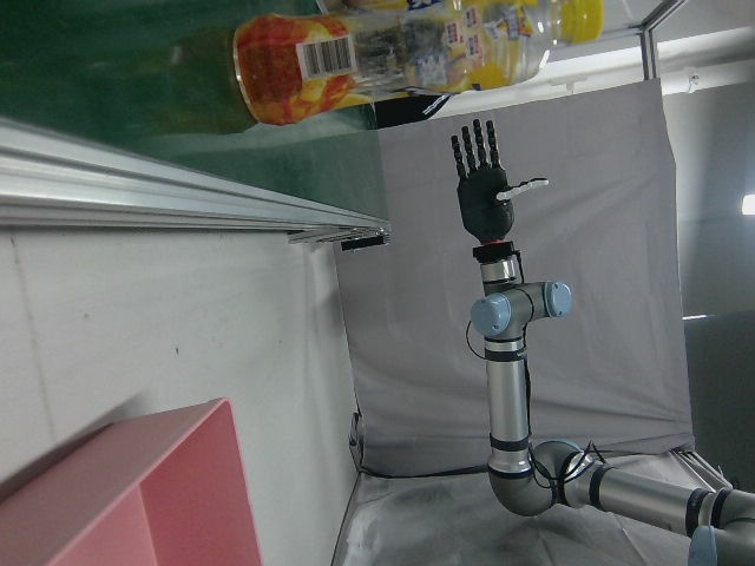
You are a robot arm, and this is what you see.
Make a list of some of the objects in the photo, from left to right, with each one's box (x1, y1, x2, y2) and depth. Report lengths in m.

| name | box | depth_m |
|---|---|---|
| pink plastic bin | [0, 400, 262, 566] | 0.509 |
| black plastic object | [341, 235, 389, 251] | 1.275 |
| black plastic object | [451, 119, 514, 244] | 1.149 |

